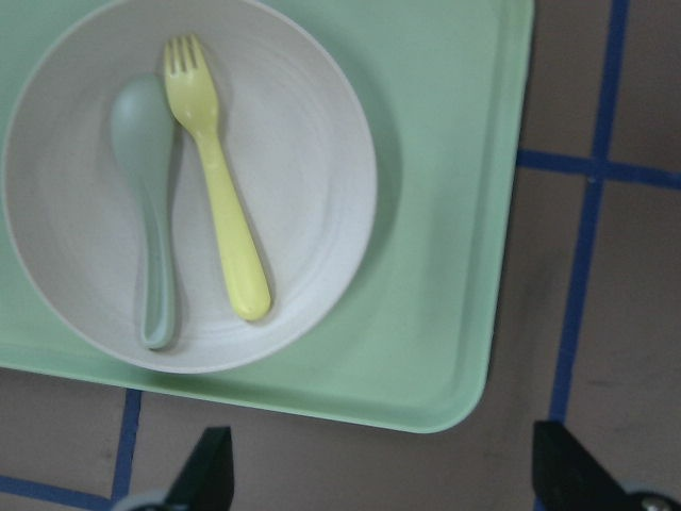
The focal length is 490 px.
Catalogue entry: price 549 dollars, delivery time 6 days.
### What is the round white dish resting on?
A light green tray

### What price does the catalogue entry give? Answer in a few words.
549 dollars

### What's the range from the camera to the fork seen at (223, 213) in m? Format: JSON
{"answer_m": 0.269}

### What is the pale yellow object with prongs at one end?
A fork

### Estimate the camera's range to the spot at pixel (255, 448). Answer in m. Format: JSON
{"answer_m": 0.287}

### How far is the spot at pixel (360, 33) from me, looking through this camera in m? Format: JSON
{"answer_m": 0.276}

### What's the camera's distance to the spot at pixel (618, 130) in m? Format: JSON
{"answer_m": 0.274}

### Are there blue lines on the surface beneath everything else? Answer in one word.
Yes

